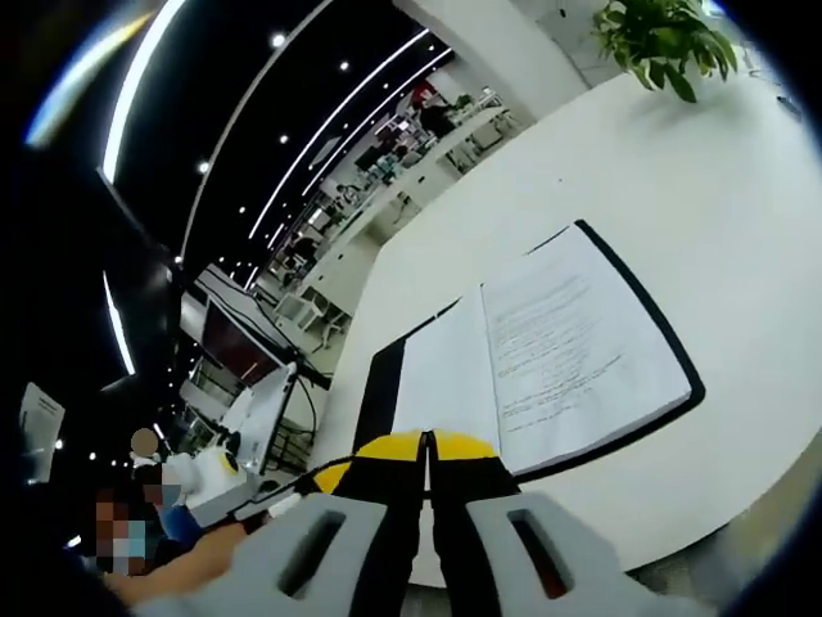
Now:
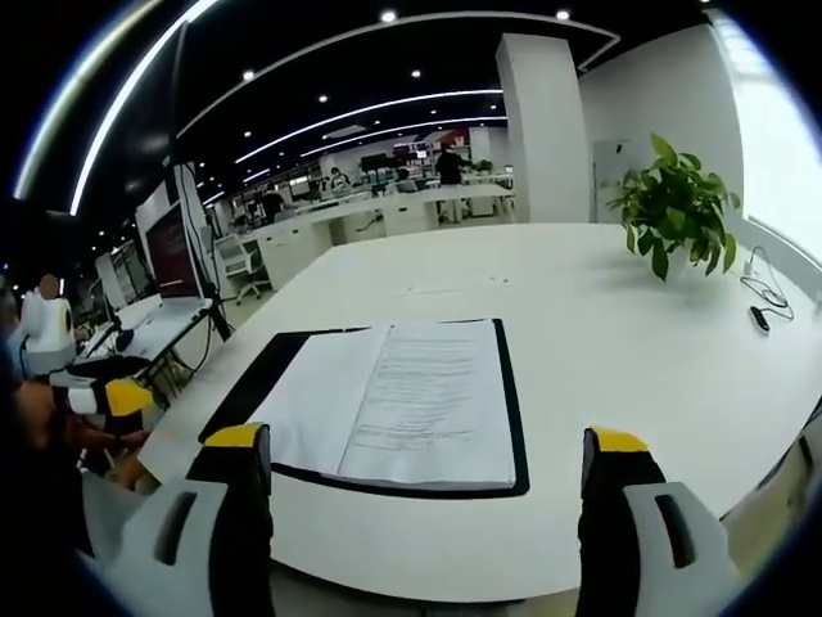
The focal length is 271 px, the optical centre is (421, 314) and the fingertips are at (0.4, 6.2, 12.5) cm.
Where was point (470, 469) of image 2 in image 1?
[644, 398]
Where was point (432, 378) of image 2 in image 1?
[552, 316]
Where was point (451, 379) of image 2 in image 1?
[572, 307]
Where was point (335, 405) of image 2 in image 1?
[468, 396]
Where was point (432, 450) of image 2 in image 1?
[594, 396]
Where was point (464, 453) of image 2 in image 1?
[629, 382]
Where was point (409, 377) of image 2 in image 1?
[527, 328]
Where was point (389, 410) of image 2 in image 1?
[527, 374]
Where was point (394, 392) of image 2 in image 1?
[522, 352]
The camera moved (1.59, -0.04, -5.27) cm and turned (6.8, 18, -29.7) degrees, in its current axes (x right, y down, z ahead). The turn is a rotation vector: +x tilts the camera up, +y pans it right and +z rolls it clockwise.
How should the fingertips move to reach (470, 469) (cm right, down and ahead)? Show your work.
In image 1: (644, 398)
Lens distortion: too large to triangulate
Depth ≈ 23.5 cm
Right of the camera ≈ 4.8 cm
Down from the camera ≈ 15.3 cm
From the fingertips = (right, down, depth) − fingertips = (4.8, 15.3, 23.5) − (0.4, 6.2, 12.5) = (4.4, 9.1, 11.0) cm
Between the fingers? no
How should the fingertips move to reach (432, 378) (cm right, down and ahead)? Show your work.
In image 1: (552, 316)
Lens distortion: small
Corrected for the turn = (552, 316) rotated by (-6.8, -18, 29.7) degrees = (439, 385)
Disparity in x = 439 − 432 = 7 px, too small to triangulate
Depth ≈ 36.5 cm
Right of the camera ≈ 1.4 cm
Down from the camera ≈ 8.8 cm
From the fingertips = (right, down, depth) − fingertips = (1.4, 8.8, 36.5) − (0.4, 6.2, 12.5) = (1.0, 2.6, 24.0) cm
Between the fingers? no
